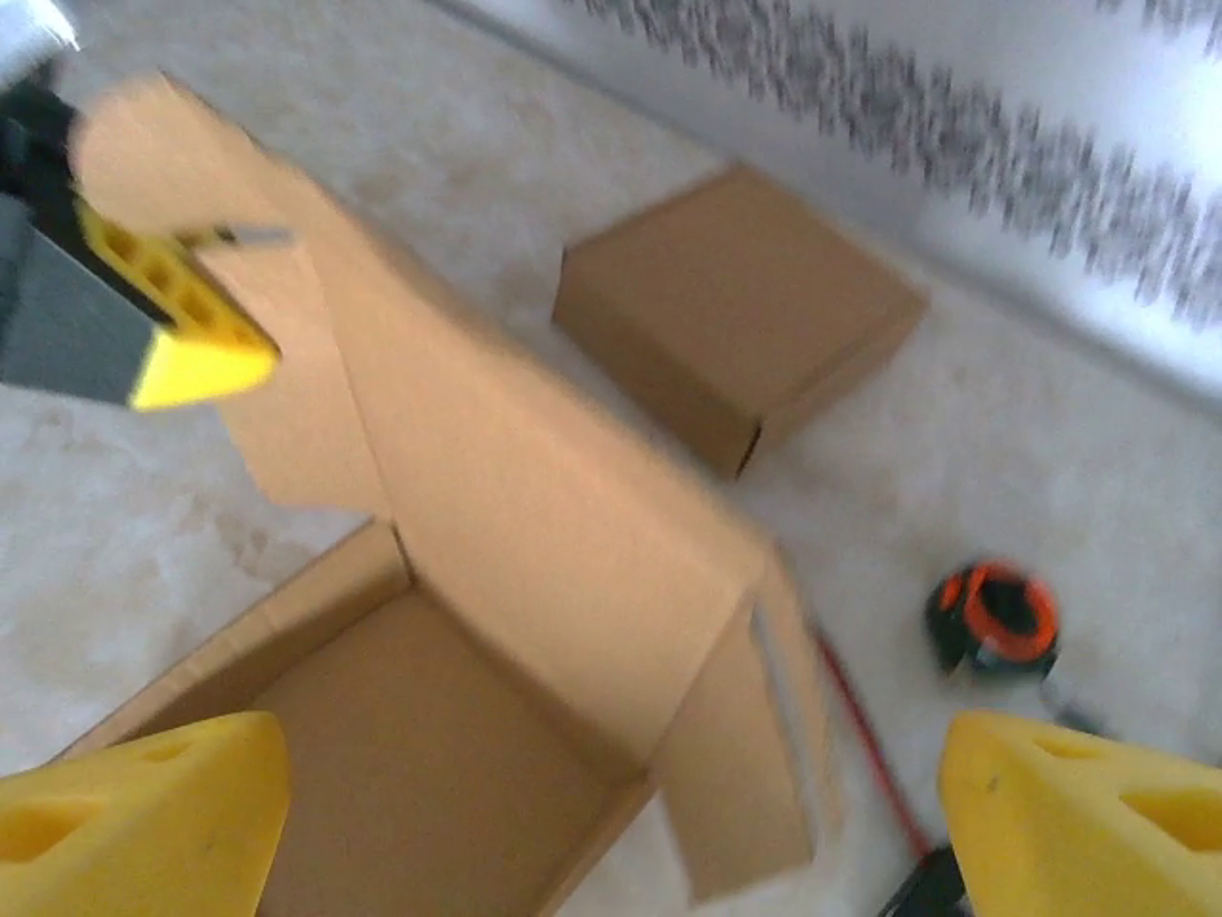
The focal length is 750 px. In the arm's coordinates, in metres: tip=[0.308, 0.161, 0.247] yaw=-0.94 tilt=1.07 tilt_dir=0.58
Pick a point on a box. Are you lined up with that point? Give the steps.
Box: at (722, 304)
Going straight down, the gripper lands at: (554, 912)
Gap right in the image ≈ 0.078 m
Gap up in the image ≈ 0.281 m
Image right, in the arm's axes = (cos(yaw), sin(yaw)) = (cos(-0.94), sin(-0.94)) = (0.590, -0.808)
Image up, in the arm's axes = (-sin(yaw), cos(yaw)) = (0.808, 0.590)
Move = gap right × image right + gap up × image up = 0.078 × (0.590, -0.808) + 0.281 × (0.808, 0.590) = (0.273, 0.103) m
Goal = tip + move = (0.308, 0.161) + (0.273, 0.103) = (0.581, 0.264) m
Distance to move = √(0.273² + 0.103²) = 0.292 m
Lined up (within 0.02 m)? 0.292 ≥ 0.02, so no
